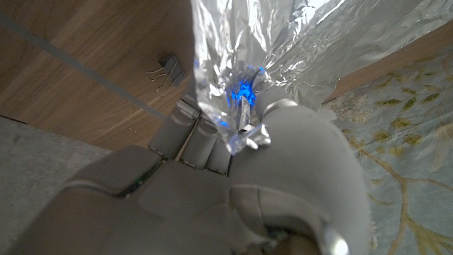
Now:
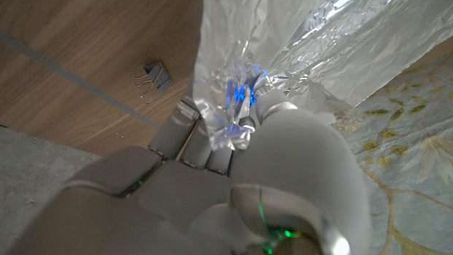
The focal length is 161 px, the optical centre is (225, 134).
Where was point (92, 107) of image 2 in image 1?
[107, 102]
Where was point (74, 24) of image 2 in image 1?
[93, 19]
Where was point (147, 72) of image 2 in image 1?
[162, 65]
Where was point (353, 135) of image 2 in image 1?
[363, 126]
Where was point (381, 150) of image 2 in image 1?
[393, 140]
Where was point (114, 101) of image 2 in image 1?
[128, 96]
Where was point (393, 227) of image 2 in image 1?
[407, 215]
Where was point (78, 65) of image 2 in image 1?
[95, 60]
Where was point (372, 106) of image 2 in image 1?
[383, 96]
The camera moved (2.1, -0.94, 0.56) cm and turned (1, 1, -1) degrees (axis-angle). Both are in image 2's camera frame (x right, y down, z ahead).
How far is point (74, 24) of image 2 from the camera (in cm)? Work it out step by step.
Same point in image 1: (93, 19)
Lens distortion: small, but non-square pixels can throw off triangulation
Estimated depth ≈ 23.0 cm
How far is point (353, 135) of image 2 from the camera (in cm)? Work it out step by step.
Same point in image 1: (363, 126)
Lens distortion: small
Without the rotation = (363, 126) rotated by (-1, -1, 1) degrees = (358, 131)
Shift in x = 358 − 353 = 5 px, too small to triangulate
Estimated depth ≈ 44.7 cm
